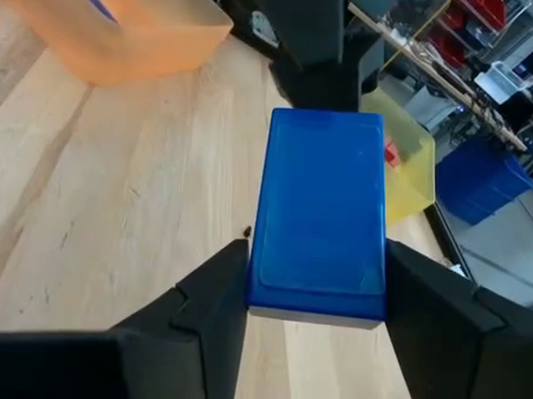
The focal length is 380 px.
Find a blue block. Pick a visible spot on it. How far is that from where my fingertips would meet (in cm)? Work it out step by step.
Where the fingertips would meet: at (310, 253), depth ≈ 10.9 cm
Blue block: at (317, 253), depth ≈ 9.6 cm
Forward = object depth − fingertip depth = 9.6 − 10.9 = -1.3 cm
Right of the fingertips ≈ 0.0 cm
Down from the fingertips ≈ -0.2 cm
Distance = √(forward² + right² + down²) = √((-1.3)² + 0.0² + (-0.2)²) = 1.3 cm
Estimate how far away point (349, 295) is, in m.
0.092
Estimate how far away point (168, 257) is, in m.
0.267
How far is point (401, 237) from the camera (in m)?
0.501
